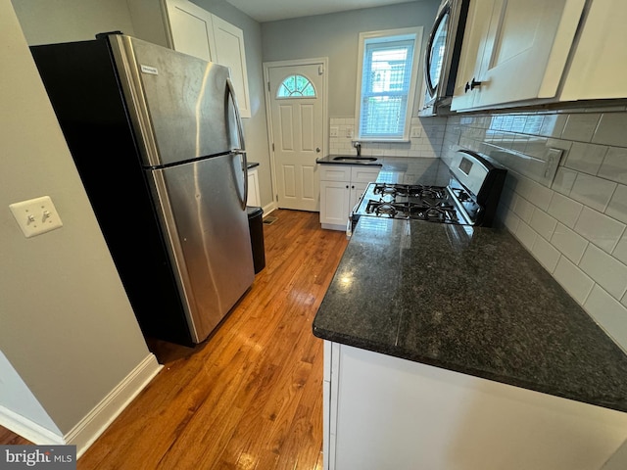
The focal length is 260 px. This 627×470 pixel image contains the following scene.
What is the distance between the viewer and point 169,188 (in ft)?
4.20

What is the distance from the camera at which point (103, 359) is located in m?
1.24

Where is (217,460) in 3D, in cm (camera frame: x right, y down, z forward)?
(-42, 100, 115)

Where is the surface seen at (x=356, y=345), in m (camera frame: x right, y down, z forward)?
(0.10, 0.27, 0.63)

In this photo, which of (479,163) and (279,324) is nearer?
(479,163)

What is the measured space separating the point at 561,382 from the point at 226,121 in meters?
1.83

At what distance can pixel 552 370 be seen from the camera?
537mm

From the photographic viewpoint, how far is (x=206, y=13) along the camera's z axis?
89.8 inches

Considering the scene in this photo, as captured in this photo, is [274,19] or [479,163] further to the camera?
[274,19]

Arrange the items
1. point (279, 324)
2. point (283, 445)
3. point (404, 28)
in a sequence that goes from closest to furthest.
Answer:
point (283, 445)
point (279, 324)
point (404, 28)

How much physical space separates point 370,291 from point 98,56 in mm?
1446

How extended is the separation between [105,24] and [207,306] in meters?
2.19

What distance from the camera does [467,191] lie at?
1374 millimetres

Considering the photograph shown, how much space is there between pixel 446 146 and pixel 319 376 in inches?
107

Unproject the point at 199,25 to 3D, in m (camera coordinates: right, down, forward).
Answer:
(-0.99, -1.81, 2.24)

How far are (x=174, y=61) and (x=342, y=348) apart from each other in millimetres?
1477

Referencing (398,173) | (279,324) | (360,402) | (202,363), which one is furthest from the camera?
(398,173)

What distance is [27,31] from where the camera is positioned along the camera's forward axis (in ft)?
4.96

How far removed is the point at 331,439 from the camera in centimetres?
86

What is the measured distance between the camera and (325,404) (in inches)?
31.9

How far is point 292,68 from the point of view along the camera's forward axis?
3.43 metres

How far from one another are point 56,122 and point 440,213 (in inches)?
67.1

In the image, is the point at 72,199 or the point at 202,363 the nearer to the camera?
the point at 72,199
